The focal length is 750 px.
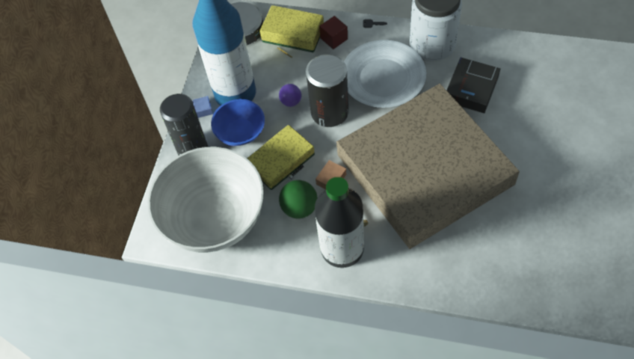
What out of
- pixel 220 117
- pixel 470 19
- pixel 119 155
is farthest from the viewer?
pixel 470 19

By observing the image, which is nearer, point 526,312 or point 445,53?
point 526,312

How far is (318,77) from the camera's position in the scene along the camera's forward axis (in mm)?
1187

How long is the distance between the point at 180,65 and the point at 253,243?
122.7 cm

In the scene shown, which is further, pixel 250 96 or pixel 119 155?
pixel 119 155

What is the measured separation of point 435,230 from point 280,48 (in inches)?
18.21

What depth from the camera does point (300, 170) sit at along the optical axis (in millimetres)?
1240

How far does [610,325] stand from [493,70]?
1.530 feet

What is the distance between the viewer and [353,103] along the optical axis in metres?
1.306

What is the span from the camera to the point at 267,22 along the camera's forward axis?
4.493 feet

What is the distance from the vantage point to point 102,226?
5.637 feet

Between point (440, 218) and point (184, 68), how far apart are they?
4.406 ft

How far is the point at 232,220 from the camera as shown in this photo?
3.944 ft

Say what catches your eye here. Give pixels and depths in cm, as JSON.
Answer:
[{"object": "ball", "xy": [297, 199], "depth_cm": 115.2}, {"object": "block", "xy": [202, 106], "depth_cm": 129.9}, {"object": "can", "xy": [327, 90], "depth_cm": 118.8}]

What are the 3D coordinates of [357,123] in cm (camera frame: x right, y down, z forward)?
(7.0, -9.7, 128.5)

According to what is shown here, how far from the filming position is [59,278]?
64.4 centimetres

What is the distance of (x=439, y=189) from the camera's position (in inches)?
45.69

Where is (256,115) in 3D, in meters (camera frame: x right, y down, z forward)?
(-0.104, -0.110, 1.287)
